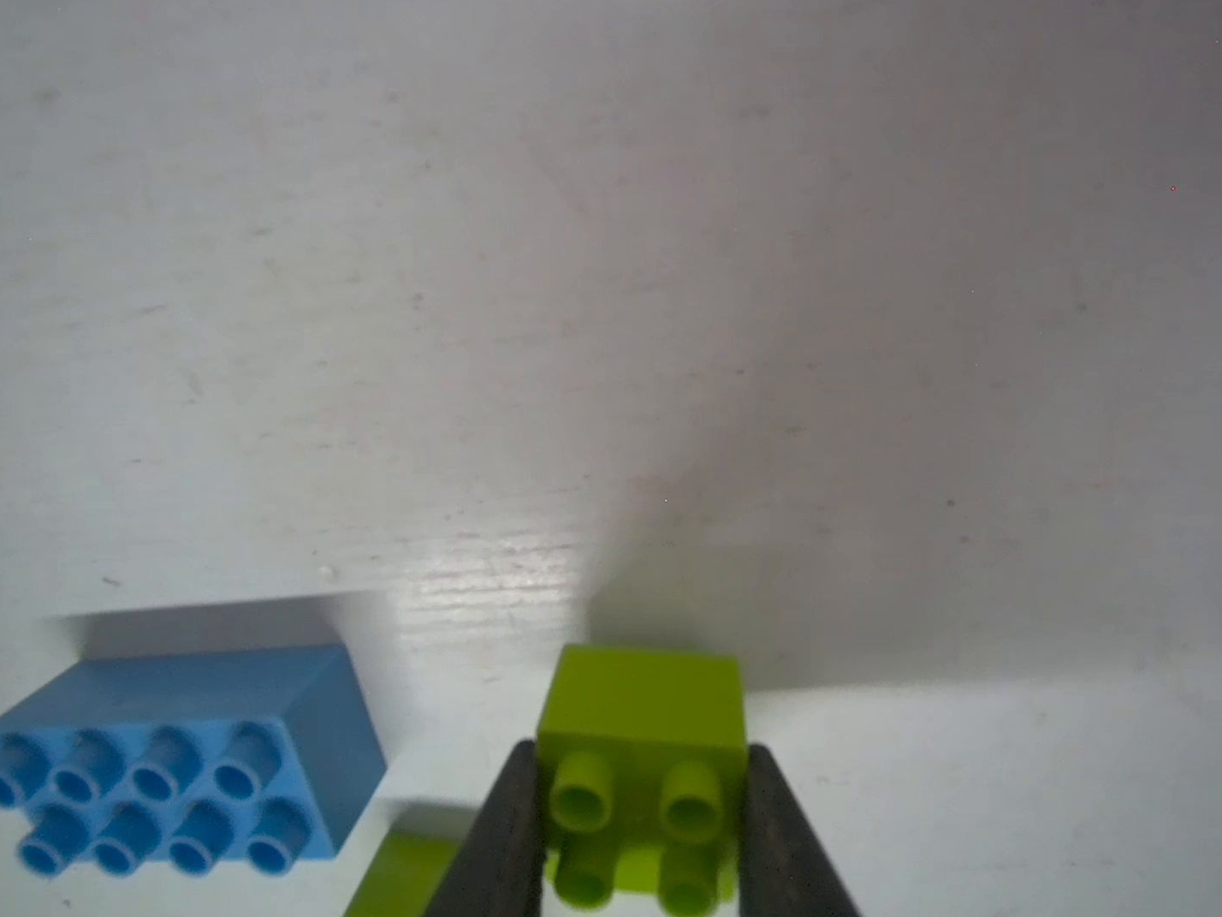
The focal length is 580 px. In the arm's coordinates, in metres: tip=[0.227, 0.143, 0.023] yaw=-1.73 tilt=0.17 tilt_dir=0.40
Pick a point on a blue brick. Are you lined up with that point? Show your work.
Blue brick: at (185, 765)
Spot straight below the gripper: (634, 778)
Gap right in the image ≈ -0.078 m
Gap up in the image ≈ -0.002 m
Image right, in the arm's axes = (cos(yaw), sin(yaw)) = (cos(-1.73), sin(-1.73)) = (-0.159, -0.987)
Image up, in the arm's axes = (-sin(yaw), cos(yaw)) = (0.987, -0.159)
Move = gap right * image right + gap up * image up = -0.078 * (-0.159, -0.987) + (-0.002) * (0.987, -0.159) = (0.010, 0.077) m
Goal = tip + move = (0.227, 0.143) + (0.010, 0.077) = (0.237, 0.220) m
Distance to move = sqrt(0.010^2 + 0.077^2) = 0.078 m
Lined up (within 0.02 m)? 0.078 >= 0.02, so no
